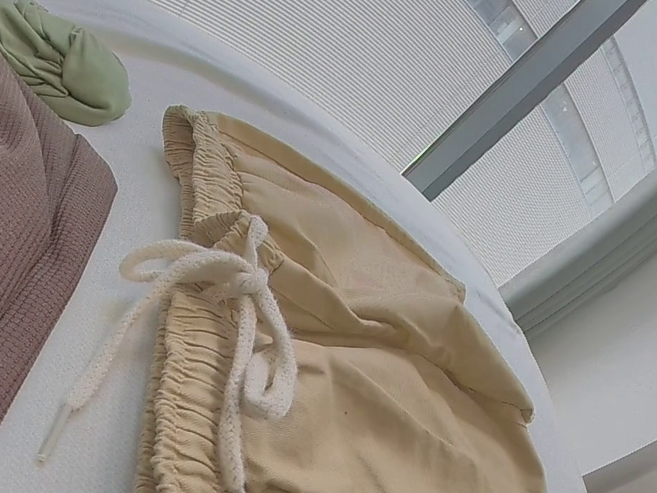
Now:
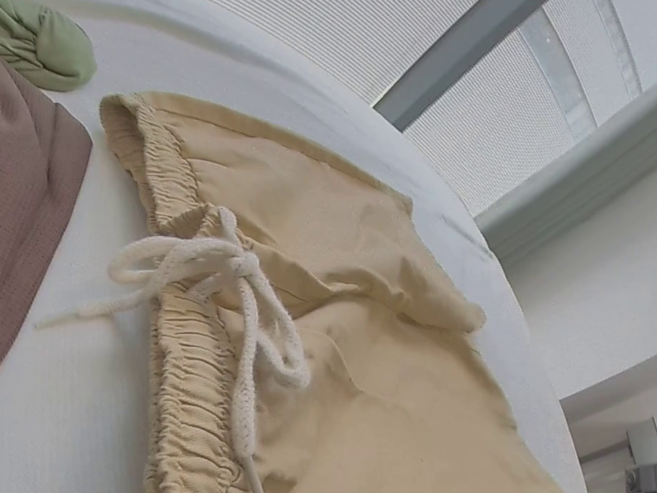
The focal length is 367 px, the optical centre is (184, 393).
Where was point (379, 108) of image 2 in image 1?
[407, 176]
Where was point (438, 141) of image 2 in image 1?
[462, 212]
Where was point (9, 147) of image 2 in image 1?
[1, 181]
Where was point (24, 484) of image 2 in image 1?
out of view
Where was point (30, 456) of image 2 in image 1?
out of view
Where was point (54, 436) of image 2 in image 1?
out of view
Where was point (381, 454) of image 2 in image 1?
out of view
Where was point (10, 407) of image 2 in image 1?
out of view
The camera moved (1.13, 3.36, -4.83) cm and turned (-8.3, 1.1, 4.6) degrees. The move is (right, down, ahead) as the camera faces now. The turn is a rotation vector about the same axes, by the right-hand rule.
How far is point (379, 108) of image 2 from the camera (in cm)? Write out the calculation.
Match in image 1: (407, 176)
Lens distortion: too large to triangulate
Depth by eye ≈ 106.6 cm
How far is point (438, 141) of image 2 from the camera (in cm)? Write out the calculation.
Match in image 1: (462, 212)
Lens distortion: too large to triangulate
Depth by eye ≈ 110.7 cm
